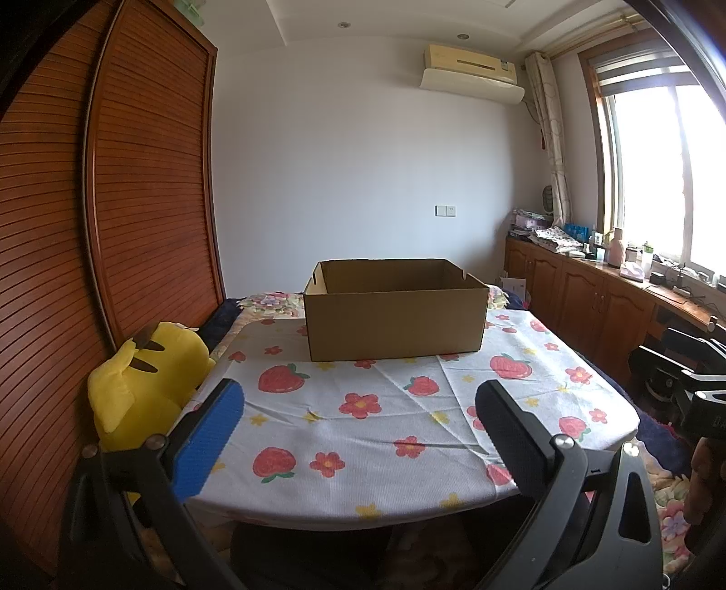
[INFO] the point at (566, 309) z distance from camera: 1.44 metres
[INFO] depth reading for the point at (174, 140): 0.73 metres
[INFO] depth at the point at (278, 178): 1.93 metres
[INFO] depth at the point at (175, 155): 0.76 metres
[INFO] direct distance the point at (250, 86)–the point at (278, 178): 0.89 metres
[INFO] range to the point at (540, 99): 1.43 metres
